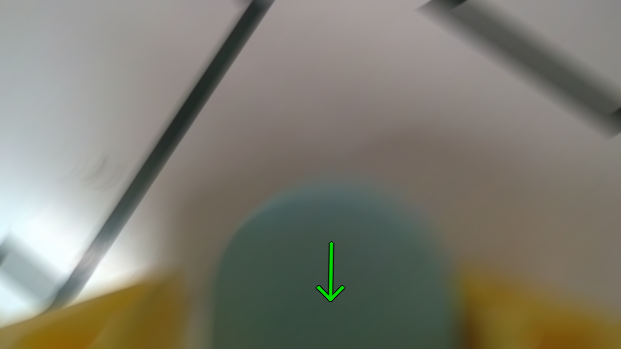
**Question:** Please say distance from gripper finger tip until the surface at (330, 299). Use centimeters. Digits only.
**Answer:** 2.4

